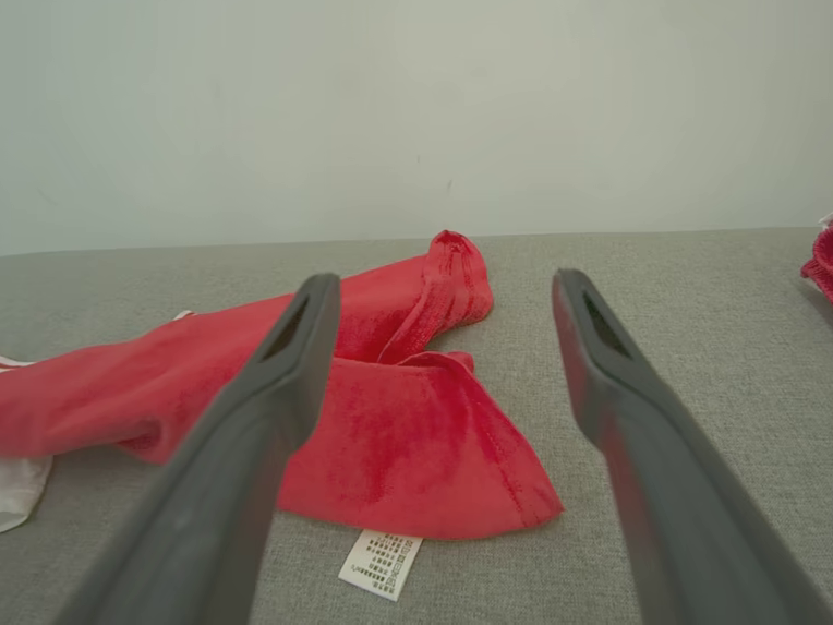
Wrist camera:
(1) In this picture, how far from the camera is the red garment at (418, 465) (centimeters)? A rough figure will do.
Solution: Approximately 22 centimeters
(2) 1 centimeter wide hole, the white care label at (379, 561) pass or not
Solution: Nope
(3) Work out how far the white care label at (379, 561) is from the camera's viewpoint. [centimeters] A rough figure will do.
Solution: Approximately 21 centimeters
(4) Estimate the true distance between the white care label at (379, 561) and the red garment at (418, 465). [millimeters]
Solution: Approximately 40 millimeters
